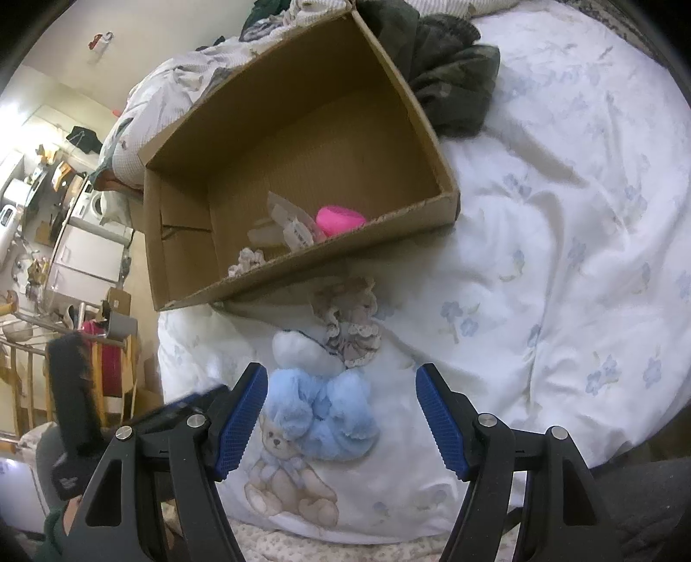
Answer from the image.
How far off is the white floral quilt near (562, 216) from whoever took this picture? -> Around 14.3 cm.
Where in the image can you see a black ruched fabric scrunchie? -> No black ruched fabric scrunchie in view, so I can't say.
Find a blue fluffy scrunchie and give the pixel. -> (321, 412)
